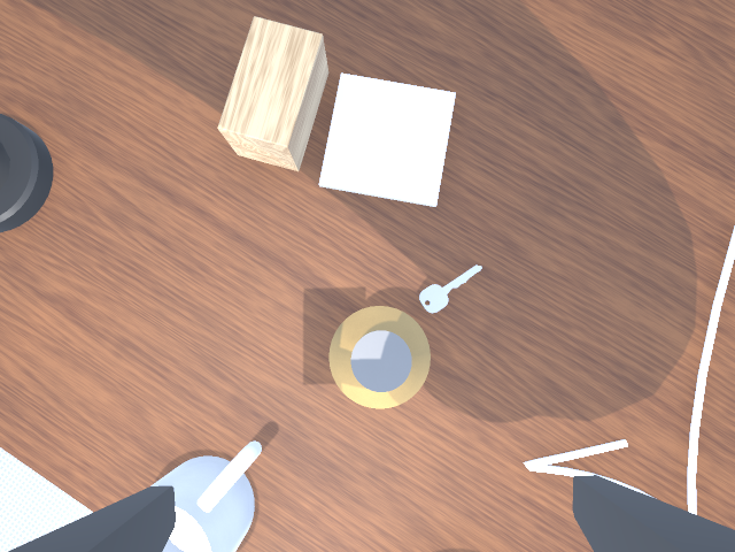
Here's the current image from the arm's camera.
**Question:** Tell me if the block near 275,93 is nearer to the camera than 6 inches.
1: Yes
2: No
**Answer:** 2

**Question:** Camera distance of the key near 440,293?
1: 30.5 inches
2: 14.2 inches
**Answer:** 2

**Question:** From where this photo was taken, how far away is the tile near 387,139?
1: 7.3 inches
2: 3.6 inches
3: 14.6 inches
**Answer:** 3

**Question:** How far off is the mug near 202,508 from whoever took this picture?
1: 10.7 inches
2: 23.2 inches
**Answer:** 1

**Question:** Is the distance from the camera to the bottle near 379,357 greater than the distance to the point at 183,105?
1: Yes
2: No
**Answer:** 2

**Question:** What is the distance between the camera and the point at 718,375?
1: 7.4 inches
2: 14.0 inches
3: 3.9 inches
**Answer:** 2

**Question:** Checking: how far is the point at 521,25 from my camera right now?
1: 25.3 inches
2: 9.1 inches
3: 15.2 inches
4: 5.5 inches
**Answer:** 3

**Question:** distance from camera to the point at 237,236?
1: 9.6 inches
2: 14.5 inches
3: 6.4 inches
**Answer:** 2

